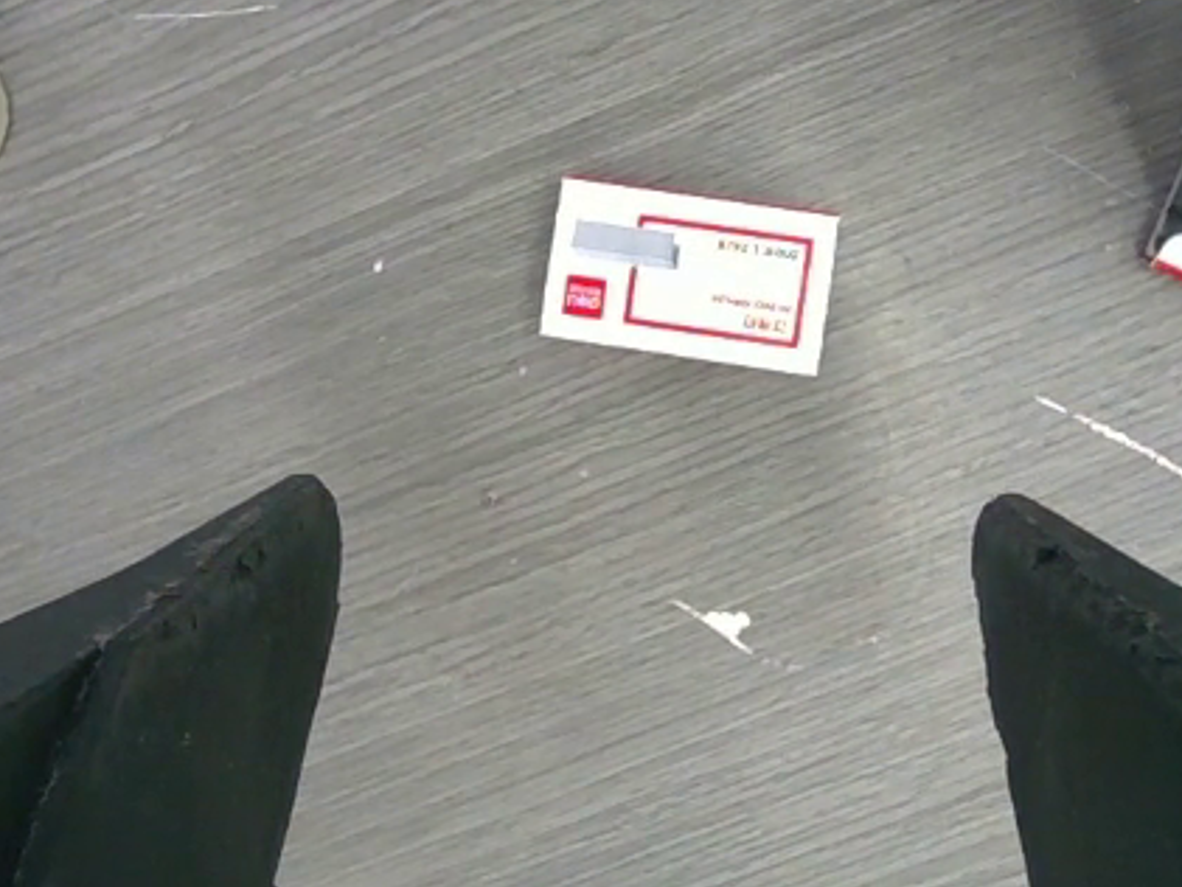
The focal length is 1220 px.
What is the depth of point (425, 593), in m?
0.314
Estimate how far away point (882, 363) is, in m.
0.305
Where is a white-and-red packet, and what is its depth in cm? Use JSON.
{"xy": [689, 276], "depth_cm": 29.4}
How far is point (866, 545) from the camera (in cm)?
30.7
